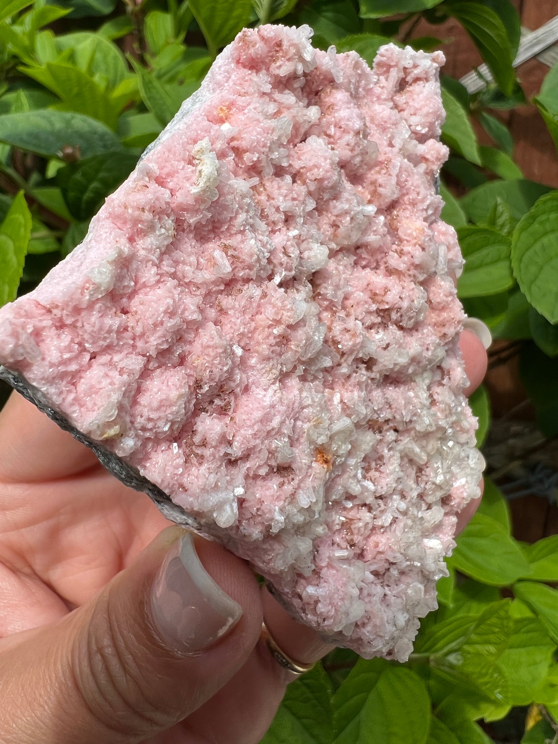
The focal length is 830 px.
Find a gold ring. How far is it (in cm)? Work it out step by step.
Position in the image: (282, 655)
Edge pixels: (260, 633), (304, 673)
Apparent size = sqrt((304 - 260)**2 + (673 - 633)**2) = 59 px
Physical size ~ 1.1 cm
Depth = focal length * physical size / apparent size = 830 * 1.1 / 59 = 15.5 cm
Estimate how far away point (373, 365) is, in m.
0.120
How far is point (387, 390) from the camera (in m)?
0.123
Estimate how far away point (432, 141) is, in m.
0.132
